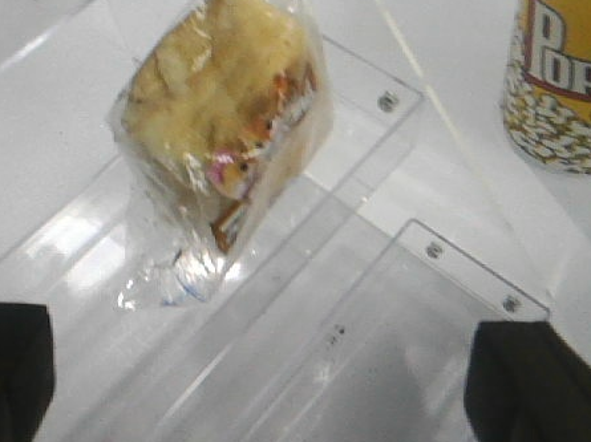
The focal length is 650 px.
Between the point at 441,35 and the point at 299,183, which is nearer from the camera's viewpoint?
the point at 299,183

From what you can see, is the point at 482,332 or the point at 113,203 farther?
the point at 113,203

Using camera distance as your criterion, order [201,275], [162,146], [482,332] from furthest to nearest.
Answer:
[201,275], [162,146], [482,332]

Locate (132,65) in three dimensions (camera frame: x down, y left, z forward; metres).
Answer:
(-0.108, 0.114, 0.449)

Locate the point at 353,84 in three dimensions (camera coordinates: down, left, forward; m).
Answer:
(-0.090, -0.038, 0.427)

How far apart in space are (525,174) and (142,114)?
0.838ft

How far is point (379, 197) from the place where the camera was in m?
0.383

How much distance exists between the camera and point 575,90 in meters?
0.321

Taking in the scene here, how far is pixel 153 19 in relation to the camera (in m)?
0.471

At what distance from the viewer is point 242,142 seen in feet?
0.645

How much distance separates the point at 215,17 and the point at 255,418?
0.200 m

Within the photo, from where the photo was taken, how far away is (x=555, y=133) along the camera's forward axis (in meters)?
0.355

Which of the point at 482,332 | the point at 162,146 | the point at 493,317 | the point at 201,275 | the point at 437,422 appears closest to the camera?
the point at 482,332

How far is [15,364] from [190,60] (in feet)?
0.457

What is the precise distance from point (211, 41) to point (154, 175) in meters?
0.047

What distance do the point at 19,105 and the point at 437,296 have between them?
0.302 m

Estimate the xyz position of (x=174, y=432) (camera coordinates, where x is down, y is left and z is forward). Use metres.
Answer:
(0.105, 0.060, 0.324)

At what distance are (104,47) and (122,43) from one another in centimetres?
1.3

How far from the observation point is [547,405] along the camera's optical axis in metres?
0.088

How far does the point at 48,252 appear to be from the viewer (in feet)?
1.246

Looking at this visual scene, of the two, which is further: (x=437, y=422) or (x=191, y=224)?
(x=437, y=422)

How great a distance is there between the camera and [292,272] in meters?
0.364

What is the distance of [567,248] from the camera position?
1.179 ft
